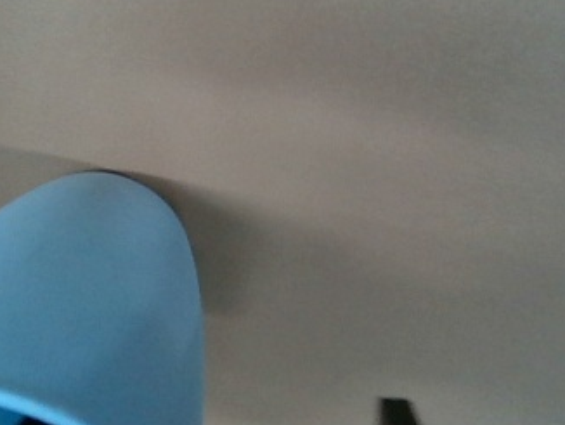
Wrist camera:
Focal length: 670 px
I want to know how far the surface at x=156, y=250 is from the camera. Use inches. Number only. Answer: 6.5
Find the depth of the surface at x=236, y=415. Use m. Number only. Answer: 0.239
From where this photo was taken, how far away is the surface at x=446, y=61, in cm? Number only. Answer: 18.2
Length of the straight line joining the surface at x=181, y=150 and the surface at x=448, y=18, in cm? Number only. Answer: 8.2
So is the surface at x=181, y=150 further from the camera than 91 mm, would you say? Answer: Yes.
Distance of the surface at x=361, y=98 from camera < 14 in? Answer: Yes.
